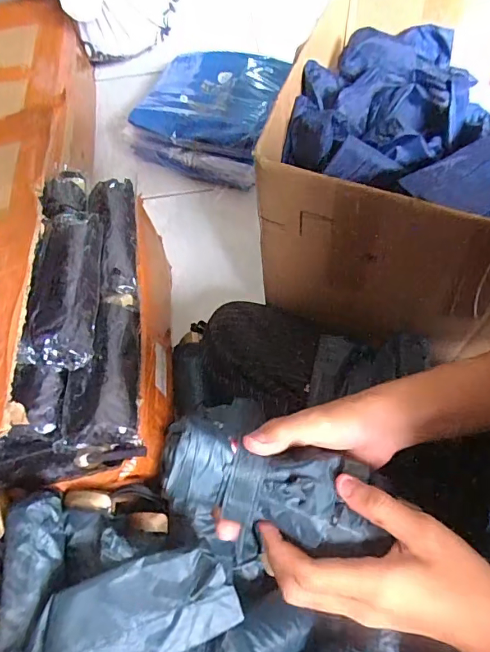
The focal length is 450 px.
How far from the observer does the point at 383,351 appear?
1.702 ft

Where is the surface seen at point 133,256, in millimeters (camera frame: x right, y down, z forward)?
(-134, -85, 544)

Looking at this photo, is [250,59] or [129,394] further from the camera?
[250,59]

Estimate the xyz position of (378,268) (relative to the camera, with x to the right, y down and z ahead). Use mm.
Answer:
(139, -60, 466)

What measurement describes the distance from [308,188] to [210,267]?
14.41 inches

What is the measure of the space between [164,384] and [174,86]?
609 millimetres

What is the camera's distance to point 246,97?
82.9 centimetres

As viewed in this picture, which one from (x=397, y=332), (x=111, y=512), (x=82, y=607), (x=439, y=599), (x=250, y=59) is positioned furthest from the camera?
(x=250, y=59)

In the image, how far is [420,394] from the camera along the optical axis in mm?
329

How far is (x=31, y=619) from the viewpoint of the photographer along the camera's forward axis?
0.356 meters

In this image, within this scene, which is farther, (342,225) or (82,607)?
(342,225)

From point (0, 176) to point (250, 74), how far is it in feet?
1.935

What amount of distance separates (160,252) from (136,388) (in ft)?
0.825

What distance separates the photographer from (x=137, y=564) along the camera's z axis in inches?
14.56

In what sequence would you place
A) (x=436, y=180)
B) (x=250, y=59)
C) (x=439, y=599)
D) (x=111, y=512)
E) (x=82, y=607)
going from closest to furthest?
(x=439, y=599)
(x=82, y=607)
(x=111, y=512)
(x=436, y=180)
(x=250, y=59)

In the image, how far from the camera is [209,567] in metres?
0.374

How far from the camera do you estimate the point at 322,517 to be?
0.267m

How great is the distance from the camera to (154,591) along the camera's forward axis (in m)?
0.366

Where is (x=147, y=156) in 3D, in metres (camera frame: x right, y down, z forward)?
(-0.186, -0.326, 0.860)

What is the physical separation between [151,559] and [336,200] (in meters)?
0.351

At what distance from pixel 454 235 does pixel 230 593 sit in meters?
0.362

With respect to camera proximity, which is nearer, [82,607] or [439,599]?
[439,599]

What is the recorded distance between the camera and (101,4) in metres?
0.821
